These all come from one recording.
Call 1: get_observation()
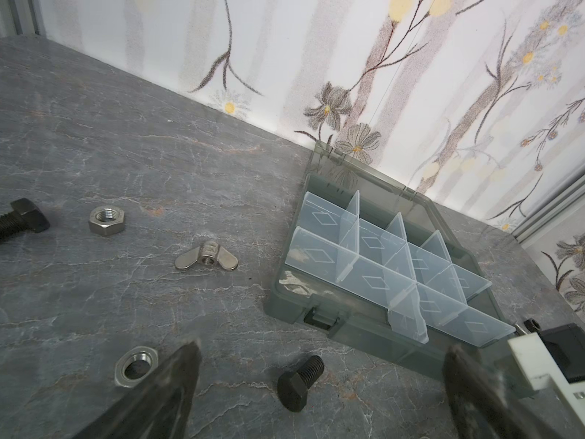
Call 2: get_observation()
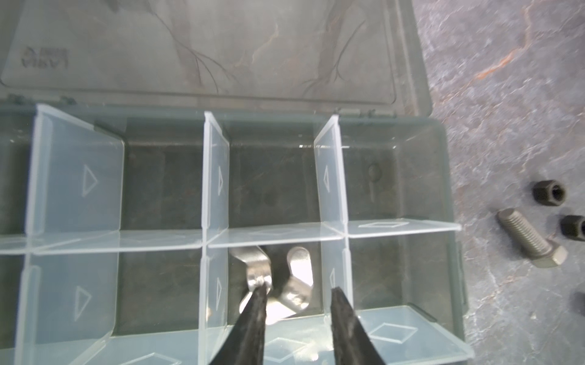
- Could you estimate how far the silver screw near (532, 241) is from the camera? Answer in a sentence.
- Judging by eye, the silver screw near (532, 241) is 18.0 centimetres from the camera.
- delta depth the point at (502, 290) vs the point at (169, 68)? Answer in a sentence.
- Depth-wise, the point at (502, 290) exceeds the point at (169, 68) by 2.7 centimetres.
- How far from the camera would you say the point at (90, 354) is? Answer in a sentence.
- Along the camera's viewing axis, the point at (90, 354) is 11.7 centimetres out.
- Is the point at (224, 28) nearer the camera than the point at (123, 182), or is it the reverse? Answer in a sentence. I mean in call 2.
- Comparing the point at (224, 28) with the point at (123, 182), the nearer to the camera is the point at (123, 182).
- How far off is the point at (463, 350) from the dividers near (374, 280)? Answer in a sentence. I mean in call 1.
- The Euclidean distance from the dividers near (374, 280) to the point at (463, 350) measures 15.7 centimetres.
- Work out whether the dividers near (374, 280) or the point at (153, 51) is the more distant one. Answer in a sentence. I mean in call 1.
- As for the dividers near (374, 280) and the point at (153, 51), the farther away is the point at (153, 51).
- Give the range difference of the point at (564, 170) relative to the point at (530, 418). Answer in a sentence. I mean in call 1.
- The depth gap between the point at (530, 418) and the farther point at (564, 170) is 51.7 centimetres.
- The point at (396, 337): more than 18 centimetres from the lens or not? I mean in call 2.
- no
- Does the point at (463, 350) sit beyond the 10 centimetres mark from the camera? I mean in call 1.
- yes
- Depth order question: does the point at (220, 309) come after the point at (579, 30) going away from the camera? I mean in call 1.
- no
